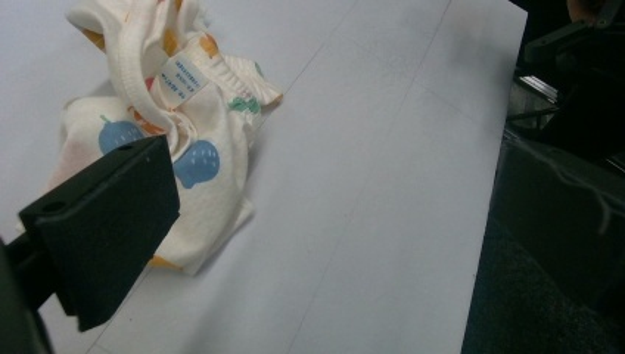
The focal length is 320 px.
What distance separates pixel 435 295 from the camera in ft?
0.747

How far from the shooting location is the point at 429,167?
276 mm

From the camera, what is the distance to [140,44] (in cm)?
17.2

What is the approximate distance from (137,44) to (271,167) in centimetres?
11.0

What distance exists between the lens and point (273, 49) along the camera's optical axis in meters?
0.280

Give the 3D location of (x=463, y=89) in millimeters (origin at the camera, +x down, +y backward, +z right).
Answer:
(-93, -336, 159)

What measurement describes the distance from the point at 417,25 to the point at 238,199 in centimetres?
29.9

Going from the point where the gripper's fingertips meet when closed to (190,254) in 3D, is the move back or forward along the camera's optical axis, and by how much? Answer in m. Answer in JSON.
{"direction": "forward", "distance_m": 0.063}

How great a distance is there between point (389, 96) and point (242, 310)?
0.221 metres

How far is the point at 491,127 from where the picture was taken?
32.4 cm

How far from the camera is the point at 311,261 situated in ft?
0.694

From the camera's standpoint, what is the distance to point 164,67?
6.55 inches

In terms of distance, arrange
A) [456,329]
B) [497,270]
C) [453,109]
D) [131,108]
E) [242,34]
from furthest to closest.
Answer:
[453,109]
[242,34]
[497,270]
[456,329]
[131,108]

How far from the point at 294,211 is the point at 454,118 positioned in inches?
7.67

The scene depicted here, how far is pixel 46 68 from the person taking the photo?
8.45 inches

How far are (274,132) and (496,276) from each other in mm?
206

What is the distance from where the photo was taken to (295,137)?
0.816 ft

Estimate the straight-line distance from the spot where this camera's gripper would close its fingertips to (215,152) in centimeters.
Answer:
8.7

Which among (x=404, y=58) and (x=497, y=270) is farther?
(x=404, y=58)

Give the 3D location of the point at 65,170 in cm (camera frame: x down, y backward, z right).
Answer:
(-0.3, -15.5, -12.0)

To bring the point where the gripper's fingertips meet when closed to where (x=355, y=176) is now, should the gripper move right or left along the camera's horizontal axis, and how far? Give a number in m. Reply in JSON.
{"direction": "right", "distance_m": 0.029}

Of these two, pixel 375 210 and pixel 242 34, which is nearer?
pixel 375 210

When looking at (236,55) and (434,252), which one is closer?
(434,252)

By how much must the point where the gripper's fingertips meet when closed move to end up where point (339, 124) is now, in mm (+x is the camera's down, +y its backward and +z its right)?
(-39, -159, 18)

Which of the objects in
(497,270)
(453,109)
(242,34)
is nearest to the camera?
(497,270)

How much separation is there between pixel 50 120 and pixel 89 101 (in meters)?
0.049

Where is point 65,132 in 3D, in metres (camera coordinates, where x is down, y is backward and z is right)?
(-0.023, -0.163, -0.127)
